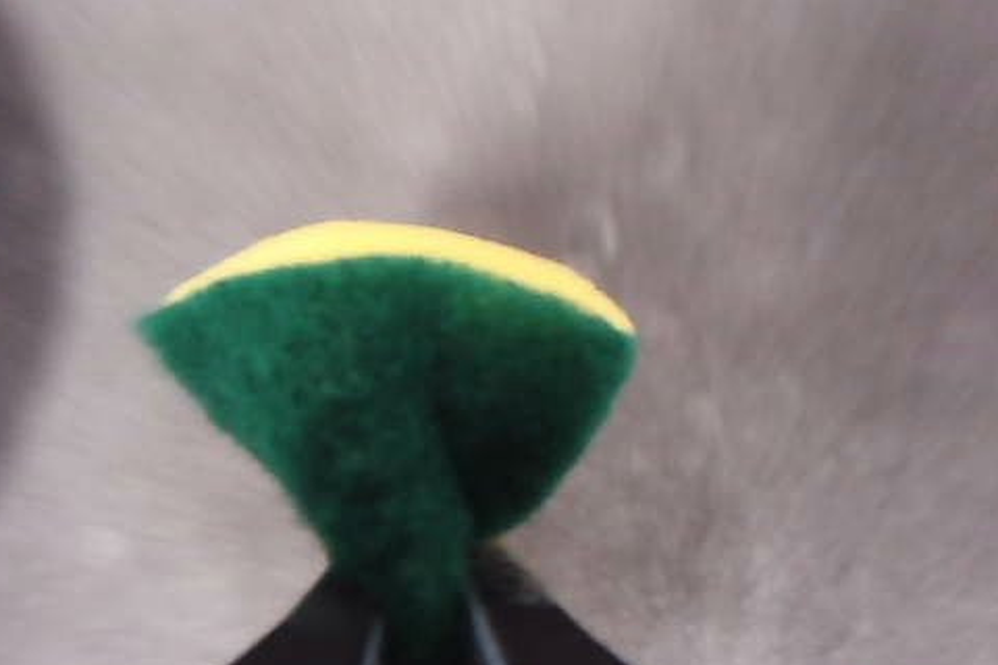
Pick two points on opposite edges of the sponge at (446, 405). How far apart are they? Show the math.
True size ≈ 4.5 cm
Edges: (300, 509), (602, 295)
Size in pixels = √((602 - 300)² + (509 - 295)²) = 370 px
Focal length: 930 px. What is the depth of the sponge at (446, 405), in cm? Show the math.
Depth = focal length × true size / size in pixels = 930 × 4.5 / 370 = 11.3 cm
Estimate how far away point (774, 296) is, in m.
0.182
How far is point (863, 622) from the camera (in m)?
0.177
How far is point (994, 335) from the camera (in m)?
0.179
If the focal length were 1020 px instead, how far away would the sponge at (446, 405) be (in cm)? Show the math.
Depth = focal length × true size / size in pixels = 1020 × 4.5 / 370 = 12.4 cm
